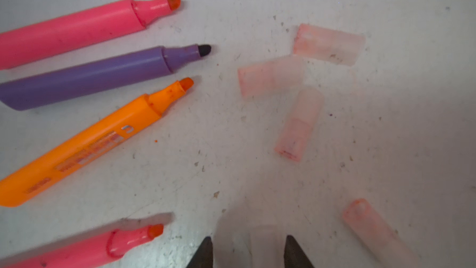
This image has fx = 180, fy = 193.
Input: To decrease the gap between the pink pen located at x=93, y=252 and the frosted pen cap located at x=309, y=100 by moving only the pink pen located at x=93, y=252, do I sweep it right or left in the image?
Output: right
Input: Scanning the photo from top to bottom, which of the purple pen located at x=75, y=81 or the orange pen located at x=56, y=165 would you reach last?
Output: the orange pen
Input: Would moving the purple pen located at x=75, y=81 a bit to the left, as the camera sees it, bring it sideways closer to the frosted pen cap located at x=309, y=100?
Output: no
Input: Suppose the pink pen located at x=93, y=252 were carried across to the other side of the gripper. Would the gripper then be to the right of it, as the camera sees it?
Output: no
